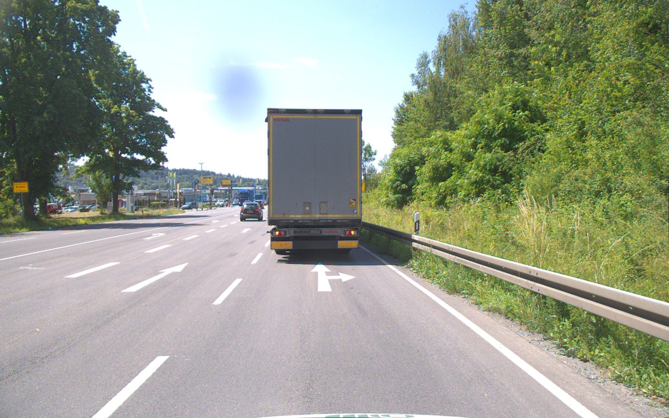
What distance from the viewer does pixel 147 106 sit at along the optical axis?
5969 cm

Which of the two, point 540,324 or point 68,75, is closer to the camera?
point 540,324

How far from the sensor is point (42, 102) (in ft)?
138

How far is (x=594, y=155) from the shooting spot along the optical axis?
16.0 metres

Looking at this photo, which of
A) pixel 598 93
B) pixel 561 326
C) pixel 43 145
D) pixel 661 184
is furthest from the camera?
pixel 43 145

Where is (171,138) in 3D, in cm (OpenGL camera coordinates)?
(-1894, 723, -6338)

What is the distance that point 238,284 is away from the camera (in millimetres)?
11018

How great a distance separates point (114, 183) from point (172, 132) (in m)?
8.32

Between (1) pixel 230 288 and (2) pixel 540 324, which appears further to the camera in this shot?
(1) pixel 230 288

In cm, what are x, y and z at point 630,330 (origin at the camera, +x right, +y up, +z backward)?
(288, -118, -558)

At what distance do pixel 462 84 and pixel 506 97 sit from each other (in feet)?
28.3

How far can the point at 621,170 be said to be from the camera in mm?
14299

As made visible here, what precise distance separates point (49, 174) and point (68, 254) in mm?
26899

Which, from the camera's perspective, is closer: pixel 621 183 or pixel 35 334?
pixel 35 334

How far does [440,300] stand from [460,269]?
1.23 m

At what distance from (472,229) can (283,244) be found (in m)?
7.40

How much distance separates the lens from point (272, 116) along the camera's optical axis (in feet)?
49.0

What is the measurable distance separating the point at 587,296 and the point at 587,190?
414 inches

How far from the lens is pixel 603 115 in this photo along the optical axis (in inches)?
717

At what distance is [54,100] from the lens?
3707cm

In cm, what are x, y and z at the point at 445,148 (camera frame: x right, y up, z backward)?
(554, 283, -2952)

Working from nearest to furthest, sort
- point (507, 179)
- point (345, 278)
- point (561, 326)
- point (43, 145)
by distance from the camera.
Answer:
point (561, 326)
point (345, 278)
point (507, 179)
point (43, 145)

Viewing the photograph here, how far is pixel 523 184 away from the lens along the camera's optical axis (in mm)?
20567
